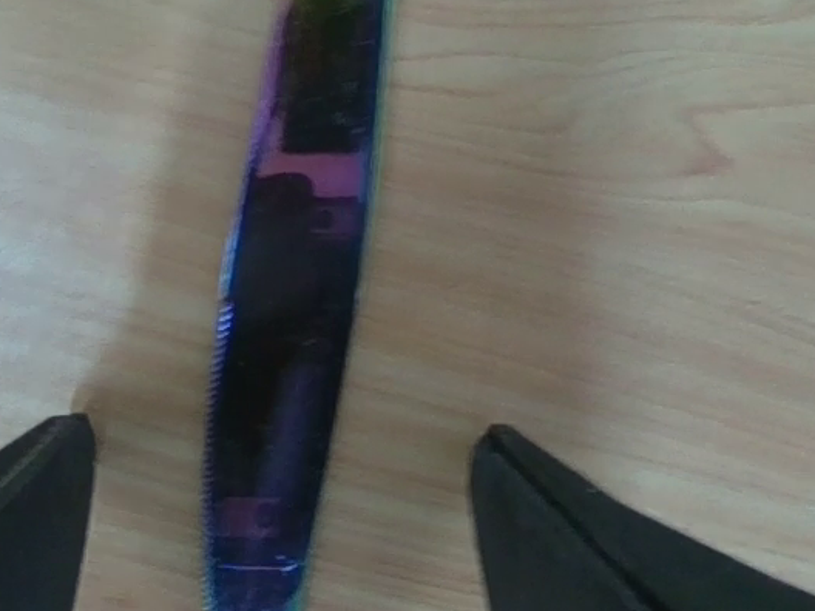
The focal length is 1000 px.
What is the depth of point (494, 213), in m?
0.143
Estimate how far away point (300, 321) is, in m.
0.141
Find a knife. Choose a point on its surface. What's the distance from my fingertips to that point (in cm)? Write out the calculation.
Where the fingertips would meet: pixel (281, 440), depth: about 14.9 cm
Knife: pixel (287, 303), depth: about 14.0 cm
Ahead = object depth - fingertip depth = 14.0 - 14.9 = -0.9 cm
Right of the fingertips: about 0.1 cm
Down from the fingertips: about -2.0 cm
Distance = sqrt(ahead^2 + right^2 + down^2) = sqrt((-0.9)^2 + 0.1^2 + (-2.0)^2) = 2.2 cm
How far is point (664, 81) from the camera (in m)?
0.138
